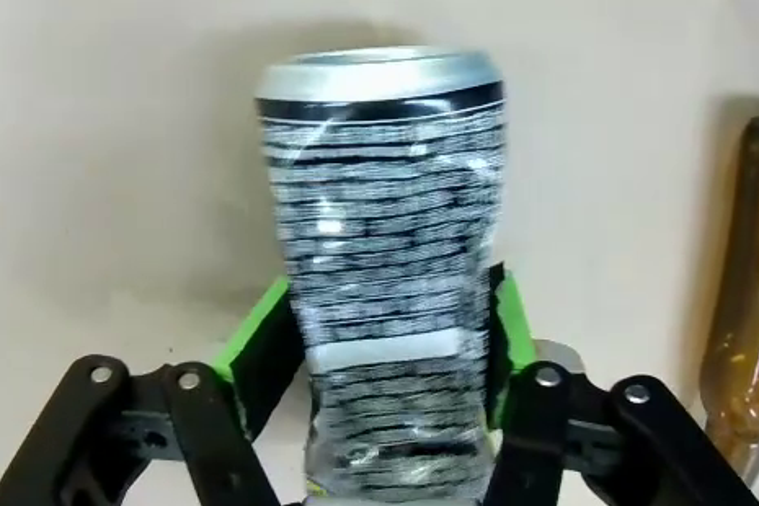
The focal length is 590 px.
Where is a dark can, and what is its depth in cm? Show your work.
Location: (389, 248)
Edge pixels: (290, 281), (487, 273)
Apparent size = √((487 − 290)² + (281 − 273)²) = 197 px
Real size ≈ 4.3 cm
Distance from the camera = focal length × real size ÷ apparent size = 590 × 4.3 ÷ 197 = 12.9 cm
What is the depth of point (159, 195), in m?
0.138
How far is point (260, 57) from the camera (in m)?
0.139
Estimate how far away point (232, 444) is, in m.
0.091
